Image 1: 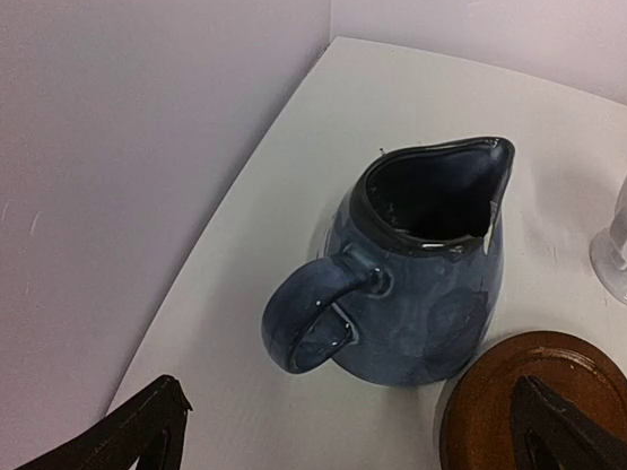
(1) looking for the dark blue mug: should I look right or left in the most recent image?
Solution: Right
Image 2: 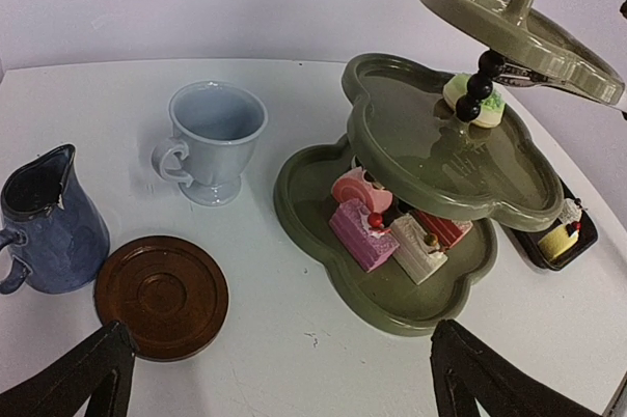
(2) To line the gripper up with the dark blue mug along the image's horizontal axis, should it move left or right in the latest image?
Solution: Left
